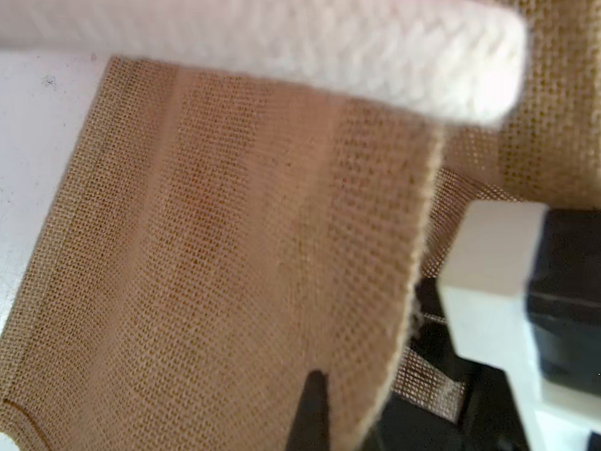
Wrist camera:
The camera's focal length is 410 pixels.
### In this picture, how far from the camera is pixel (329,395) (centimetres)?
approx. 8.9 cm

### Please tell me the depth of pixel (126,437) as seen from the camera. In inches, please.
approx. 6.5 in

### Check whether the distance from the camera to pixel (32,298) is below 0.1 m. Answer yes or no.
no

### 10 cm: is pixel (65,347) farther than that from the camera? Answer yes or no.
yes

